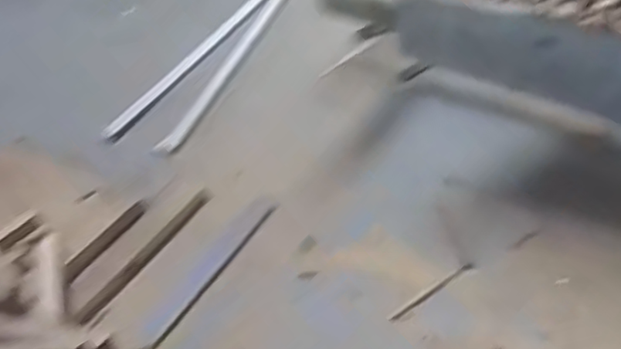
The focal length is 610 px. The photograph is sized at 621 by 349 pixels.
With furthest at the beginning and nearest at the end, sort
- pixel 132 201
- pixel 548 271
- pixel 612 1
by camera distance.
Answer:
pixel 612 1 > pixel 132 201 > pixel 548 271

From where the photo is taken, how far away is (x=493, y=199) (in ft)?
5.745

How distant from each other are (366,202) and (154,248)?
0.639 metres

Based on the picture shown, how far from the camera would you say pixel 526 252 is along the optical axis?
1.640 metres

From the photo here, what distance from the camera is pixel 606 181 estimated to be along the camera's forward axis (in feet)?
5.483

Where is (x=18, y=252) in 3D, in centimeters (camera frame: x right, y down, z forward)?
(-81.8, 21.9, 171.7)

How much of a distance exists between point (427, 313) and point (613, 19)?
1.485 m

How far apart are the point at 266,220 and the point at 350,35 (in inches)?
42.75

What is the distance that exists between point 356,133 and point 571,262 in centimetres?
76.4

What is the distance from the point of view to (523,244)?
1659 millimetres

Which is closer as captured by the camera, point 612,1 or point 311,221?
point 311,221

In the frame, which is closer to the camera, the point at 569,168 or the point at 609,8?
the point at 569,168

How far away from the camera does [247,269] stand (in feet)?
5.776

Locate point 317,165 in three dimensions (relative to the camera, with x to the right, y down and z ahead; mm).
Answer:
(21, -28, 1921)

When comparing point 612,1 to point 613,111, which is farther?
point 612,1

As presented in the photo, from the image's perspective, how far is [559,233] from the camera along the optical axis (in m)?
1.653

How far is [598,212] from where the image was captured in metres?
1.654

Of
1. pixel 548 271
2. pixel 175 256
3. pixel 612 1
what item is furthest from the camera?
pixel 612 1

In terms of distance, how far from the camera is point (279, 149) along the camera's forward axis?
6.409ft

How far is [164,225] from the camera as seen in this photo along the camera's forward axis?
6.101ft

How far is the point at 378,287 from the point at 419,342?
6.88 inches

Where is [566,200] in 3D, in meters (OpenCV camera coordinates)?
(0.706, 0.071, 1.694)

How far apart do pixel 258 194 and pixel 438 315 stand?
2.207 ft
